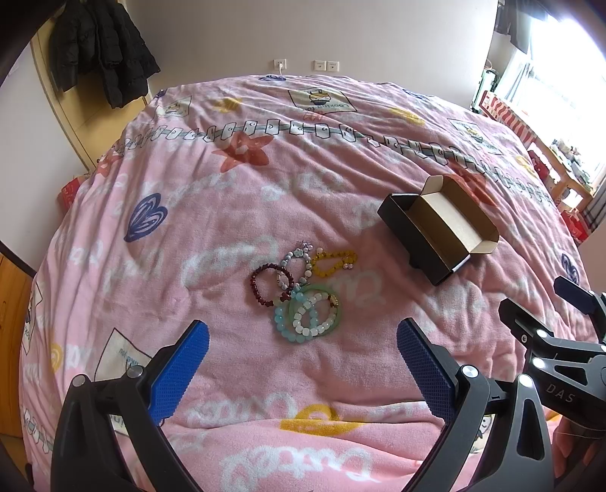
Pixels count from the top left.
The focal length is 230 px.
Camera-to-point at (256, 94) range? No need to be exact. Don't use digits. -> Six hundred thirty-seven millimetres.
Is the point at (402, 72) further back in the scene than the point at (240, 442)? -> Yes.
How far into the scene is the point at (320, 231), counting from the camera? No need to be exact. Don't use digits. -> Three hundred seventy-two millimetres.
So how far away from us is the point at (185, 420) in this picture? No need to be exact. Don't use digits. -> Two hundred thirty-two millimetres.
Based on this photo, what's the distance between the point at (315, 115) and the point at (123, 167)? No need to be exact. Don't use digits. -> Five hundred sixty-two millimetres.
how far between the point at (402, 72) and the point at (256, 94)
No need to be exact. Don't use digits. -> One thousand three hundred twenty-two millimetres.
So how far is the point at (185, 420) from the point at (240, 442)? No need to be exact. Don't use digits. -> One hundred fifteen millimetres.
